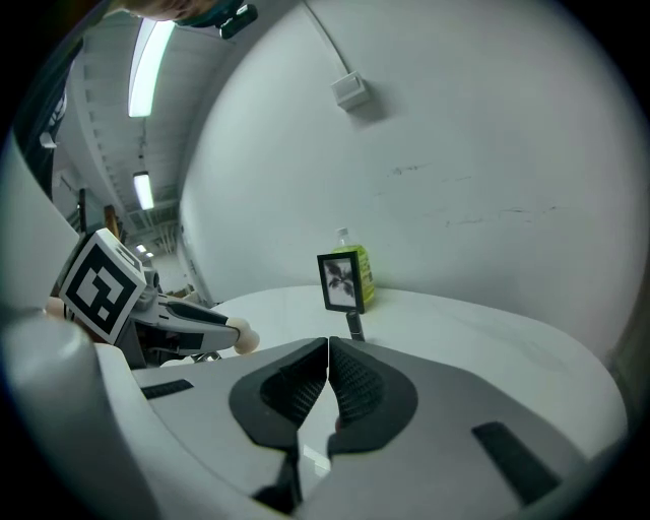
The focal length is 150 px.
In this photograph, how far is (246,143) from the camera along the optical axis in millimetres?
624

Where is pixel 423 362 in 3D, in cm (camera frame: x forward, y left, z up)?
(6.8, -5.2, -5.6)

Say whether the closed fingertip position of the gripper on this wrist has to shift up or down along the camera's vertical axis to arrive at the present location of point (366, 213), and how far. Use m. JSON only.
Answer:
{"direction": "up", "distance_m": 0.188}

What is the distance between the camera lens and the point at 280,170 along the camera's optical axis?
55.4cm

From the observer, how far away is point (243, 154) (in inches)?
26.10

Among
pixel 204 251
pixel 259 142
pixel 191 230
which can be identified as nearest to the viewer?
pixel 259 142

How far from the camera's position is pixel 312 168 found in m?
0.473

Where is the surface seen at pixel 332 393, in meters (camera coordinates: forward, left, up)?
(0.184, -0.005, -0.195)

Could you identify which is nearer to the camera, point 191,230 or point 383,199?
point 383,199

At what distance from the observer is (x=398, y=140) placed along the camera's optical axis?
0.309 metres

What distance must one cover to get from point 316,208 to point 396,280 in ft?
1.162

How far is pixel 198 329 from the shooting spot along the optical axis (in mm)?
126

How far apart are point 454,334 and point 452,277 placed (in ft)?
0.598

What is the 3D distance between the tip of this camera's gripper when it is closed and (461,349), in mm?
246

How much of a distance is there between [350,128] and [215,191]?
45.39 inches

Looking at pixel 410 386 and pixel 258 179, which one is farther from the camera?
pixel 258 179

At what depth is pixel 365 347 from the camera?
9.0cm

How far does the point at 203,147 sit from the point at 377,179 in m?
1.606

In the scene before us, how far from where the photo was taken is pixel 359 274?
35.2cm

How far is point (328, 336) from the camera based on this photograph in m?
0.313

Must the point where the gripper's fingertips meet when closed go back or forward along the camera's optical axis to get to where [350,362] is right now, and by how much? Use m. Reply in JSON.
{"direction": "back", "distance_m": 0.027}

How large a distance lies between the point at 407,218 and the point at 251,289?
3.605ft

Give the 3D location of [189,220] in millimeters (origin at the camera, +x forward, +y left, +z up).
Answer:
(1926, 2237, 636)

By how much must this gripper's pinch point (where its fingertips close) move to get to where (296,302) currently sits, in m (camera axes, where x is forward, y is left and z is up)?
(0.409, 0.107, -0.091)

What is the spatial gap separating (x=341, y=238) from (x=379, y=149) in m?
0.260

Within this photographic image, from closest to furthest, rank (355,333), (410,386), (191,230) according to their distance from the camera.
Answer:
(410,386) → (355,333) → (191,230)

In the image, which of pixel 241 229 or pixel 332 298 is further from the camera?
pixel 241 229
